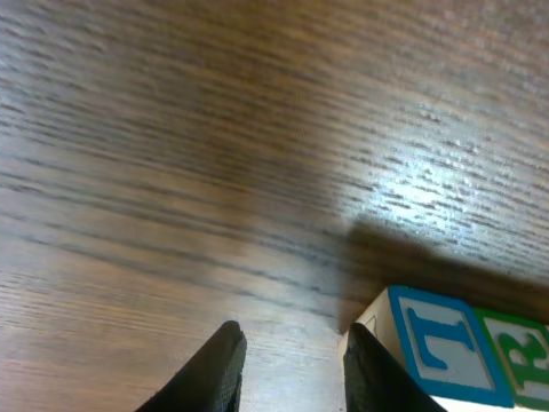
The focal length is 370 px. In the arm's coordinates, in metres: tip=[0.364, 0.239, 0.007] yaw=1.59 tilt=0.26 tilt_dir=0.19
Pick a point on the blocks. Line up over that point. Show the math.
Blocks: pixel (501, 361)
Spot straight below the gripper: (289, 296)
Offset right in the image ≈ 0.054 m
Offset up in the image ≈ -0.005 m
Image right, in the arm's axes = (cos(yaw), sin(yaw)) = (cos(1.59), sin(1.59)) = (-0.019, 1.000)
Image up, in the arm's axes = (-sin(yaw), cos(yaw)) = (-1.000, -0.019)
Move = offset right · image right + offset up · image up = 0.054 · (-0.019, 1.000) + (-0.005) · (-1.000, -0.019) = (0.004, 0.054) m
Goal = tip + move = (0.364, 0.239) + (0.004, 0.054) = (0.368, 0.293) m
Distance to move = √(0.004² + 0.054²) = 0.054 m
Lined up to begin with (within 0.02 m)? 0.054 ≥ 0.02, so no
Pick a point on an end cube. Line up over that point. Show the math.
End cube: pixel (446, 341)
Spot straight below the gripper: (289, 296)
Offset right in the image ≈ 0.039 m
Offset up in the image ≈ 0.001 m
Image right, in the arm's axes = (cos(yaw), sin(yaw)) = (cos(1.59), sin(1.59)) = (-0.019, 1.000)
Image up, in the arm's axes = (-sin(yaw), cos(yaw)) = (-1.000, -0.019)
Move = offset right · image right + offset up · image up = 0.039 · (-0.019, 1.000) + 0.001 · (-1.000, -0.019) = (-0.002, 0.039) m
Goal = tip + move = (0.364, 0.239) + (-0.002, 0.039) = (0.362, 0.278) m
Distance to move = √((-0.002)² + 0.039²) = 0.039 m
Lined up to begin with (within 0.02 m)? 0.039 ≥ 0.02, so no
